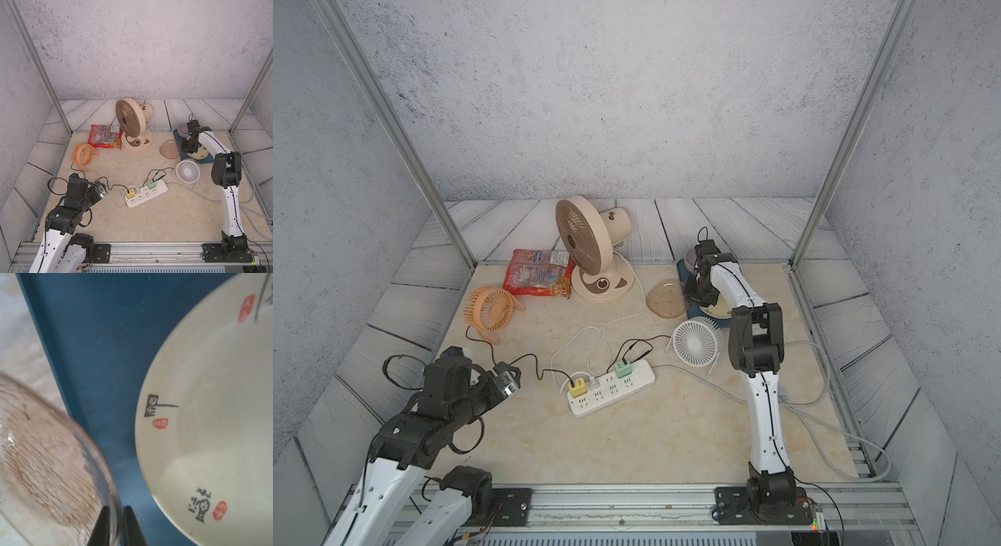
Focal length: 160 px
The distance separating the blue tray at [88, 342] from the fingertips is 10 centimeters.
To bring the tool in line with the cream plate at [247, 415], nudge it right.
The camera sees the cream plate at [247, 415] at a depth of 9 centimeters.
